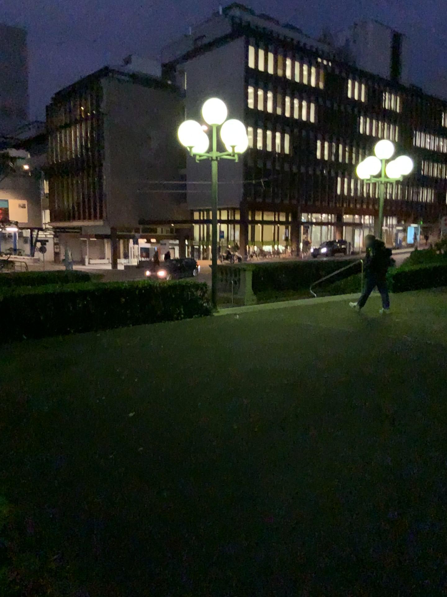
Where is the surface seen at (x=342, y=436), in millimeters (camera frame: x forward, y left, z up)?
(3961, -959, -1154)

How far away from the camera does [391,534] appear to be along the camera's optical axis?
266cm

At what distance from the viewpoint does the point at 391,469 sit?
3.40 m

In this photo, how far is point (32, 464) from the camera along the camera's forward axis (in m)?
3.48

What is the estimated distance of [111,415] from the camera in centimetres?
439

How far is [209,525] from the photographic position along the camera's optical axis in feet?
9.02

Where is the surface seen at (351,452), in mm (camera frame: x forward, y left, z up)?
(3656, -954, -1186)

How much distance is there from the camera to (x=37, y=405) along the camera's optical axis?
15.1 ft

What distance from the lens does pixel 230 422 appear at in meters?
4.24

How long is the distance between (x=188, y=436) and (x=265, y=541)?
145cm

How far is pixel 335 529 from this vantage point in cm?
270

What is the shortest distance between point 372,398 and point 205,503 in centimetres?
249

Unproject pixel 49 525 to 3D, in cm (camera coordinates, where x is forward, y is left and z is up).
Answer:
(274, 96, -129)

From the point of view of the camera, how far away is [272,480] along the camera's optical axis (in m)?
3.23
